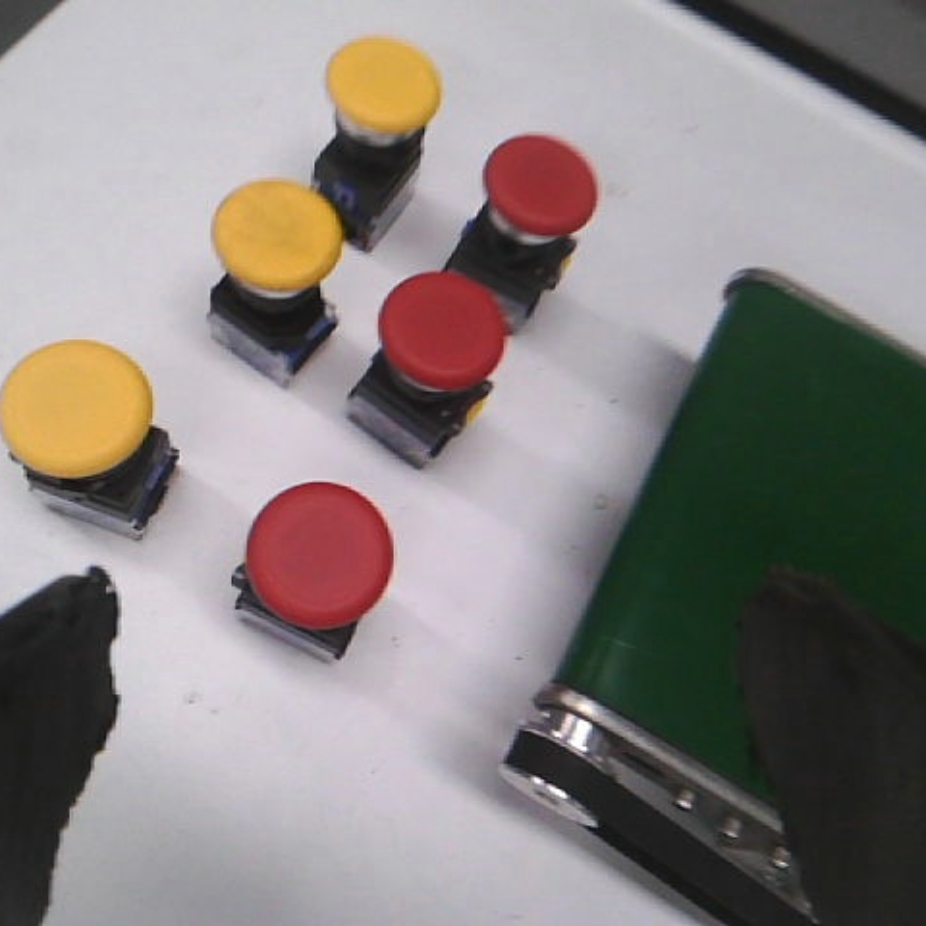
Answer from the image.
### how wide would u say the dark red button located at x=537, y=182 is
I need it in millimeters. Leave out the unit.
36

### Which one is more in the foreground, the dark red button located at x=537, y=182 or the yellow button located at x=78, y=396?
yellow button

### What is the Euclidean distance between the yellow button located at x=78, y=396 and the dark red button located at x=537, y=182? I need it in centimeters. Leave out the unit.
15

